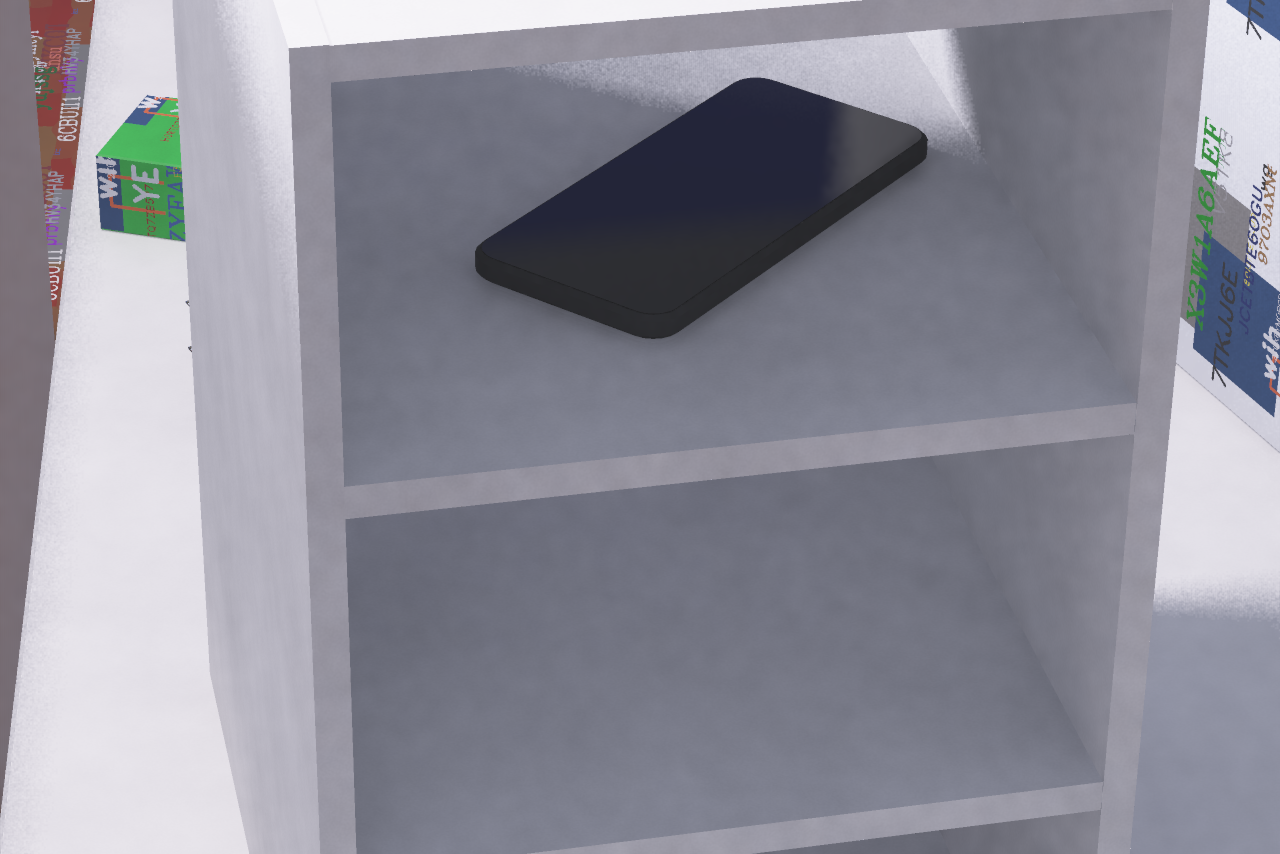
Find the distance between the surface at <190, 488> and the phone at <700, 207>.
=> 0.45 m
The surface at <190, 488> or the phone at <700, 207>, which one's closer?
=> the phone at <700, 207>
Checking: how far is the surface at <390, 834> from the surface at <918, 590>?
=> 0.21 m
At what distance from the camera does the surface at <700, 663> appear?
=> 1.26 m
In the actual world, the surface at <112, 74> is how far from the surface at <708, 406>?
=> 0.86 m
